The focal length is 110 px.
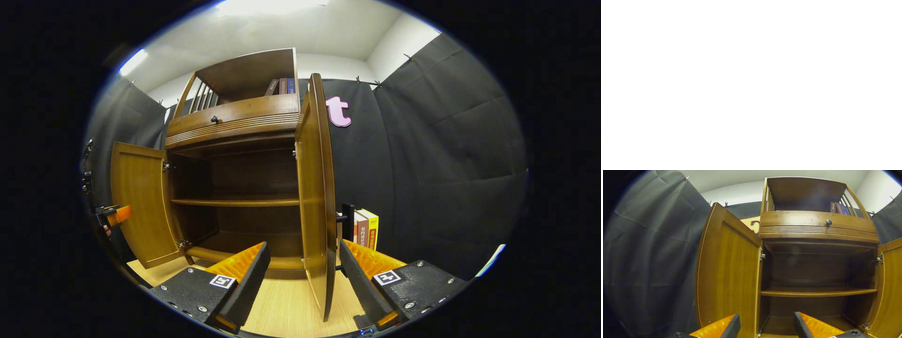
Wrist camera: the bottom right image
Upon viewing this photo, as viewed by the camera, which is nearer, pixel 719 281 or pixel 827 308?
pixel 719 281

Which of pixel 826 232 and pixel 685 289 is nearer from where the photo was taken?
pixel 826 232

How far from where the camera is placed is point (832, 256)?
635 millimetres

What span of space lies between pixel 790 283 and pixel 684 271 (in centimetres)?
82.9

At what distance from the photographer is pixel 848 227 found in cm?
33.9

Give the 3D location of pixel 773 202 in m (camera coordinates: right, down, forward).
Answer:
(0.156, -0.482, 0.814)

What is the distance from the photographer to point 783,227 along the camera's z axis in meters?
0.43

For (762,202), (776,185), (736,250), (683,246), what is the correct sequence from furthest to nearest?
(683,246) → (776,185) → (762,202) → (736,250)

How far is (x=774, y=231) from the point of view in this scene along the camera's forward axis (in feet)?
1.43

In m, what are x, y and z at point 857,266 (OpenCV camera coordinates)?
(0.639, 0.071, 0.452)

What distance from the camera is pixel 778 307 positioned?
0.68m

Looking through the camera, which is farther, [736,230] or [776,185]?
[776,185]

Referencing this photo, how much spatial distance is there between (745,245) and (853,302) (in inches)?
29.44

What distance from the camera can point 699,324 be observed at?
13.1cm

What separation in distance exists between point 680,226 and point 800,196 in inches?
39.43

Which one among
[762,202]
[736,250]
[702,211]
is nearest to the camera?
[736,250]

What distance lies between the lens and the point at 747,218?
3.716ft

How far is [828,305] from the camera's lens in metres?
0.57

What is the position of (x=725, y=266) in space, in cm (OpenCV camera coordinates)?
(-5.6, 3.0, 22.5)

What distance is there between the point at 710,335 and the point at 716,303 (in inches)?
4.42

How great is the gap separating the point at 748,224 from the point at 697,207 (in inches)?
22.60

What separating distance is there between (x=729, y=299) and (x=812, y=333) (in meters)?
0.20

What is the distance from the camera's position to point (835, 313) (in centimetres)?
52.3
